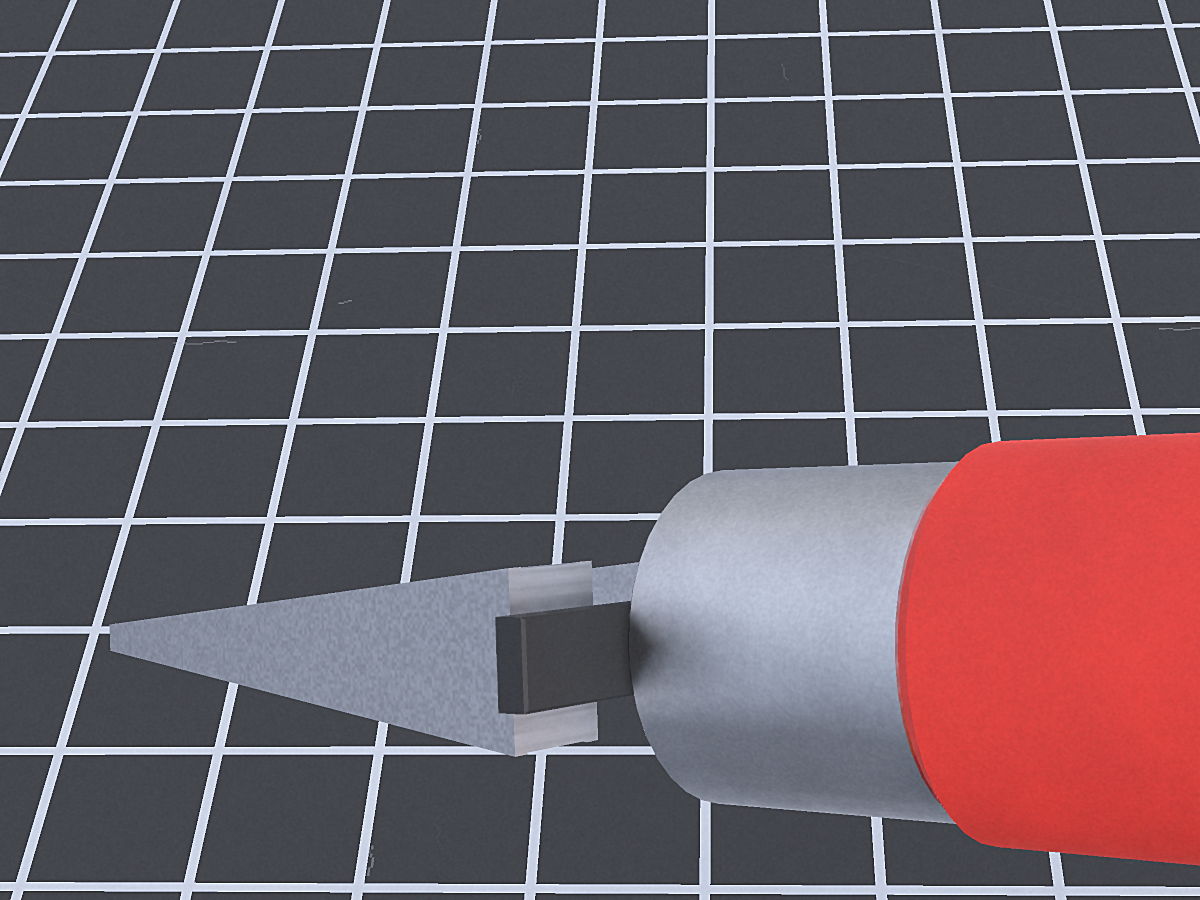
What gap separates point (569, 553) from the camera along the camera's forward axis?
72.0 cm

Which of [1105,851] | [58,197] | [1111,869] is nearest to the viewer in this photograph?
[1105,851]

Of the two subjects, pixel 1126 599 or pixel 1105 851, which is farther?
pixel 1105 851

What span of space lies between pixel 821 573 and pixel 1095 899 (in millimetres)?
339

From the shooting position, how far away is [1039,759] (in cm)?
28.3

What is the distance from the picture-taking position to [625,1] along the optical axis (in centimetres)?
98.6

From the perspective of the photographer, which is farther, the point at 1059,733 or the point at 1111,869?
the point at 1111,869

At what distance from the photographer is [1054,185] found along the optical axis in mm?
860

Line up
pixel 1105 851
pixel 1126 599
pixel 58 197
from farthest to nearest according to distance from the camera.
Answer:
pixel 58 197
pixel 1105 851
pixel 1126 599

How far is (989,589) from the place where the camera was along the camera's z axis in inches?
11.24

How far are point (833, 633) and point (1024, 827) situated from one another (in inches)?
1.52

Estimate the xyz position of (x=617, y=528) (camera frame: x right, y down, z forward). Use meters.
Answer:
(0.006, 0.028, 0.728)

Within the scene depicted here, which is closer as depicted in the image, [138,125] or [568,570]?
[568,570]

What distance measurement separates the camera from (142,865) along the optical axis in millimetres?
633

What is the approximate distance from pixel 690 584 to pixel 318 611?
0.068 metres

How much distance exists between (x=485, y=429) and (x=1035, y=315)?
21.9cm

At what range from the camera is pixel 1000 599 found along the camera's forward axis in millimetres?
284

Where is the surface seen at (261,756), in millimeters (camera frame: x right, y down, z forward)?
(-109, 99, 662)

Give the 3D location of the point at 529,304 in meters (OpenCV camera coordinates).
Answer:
(-0.028, -0.058, 0.822)

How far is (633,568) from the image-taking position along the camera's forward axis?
1.299 feet

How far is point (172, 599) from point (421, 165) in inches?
10.34

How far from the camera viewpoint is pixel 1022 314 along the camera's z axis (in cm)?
80.1

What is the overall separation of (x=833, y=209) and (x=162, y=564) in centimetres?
31.6
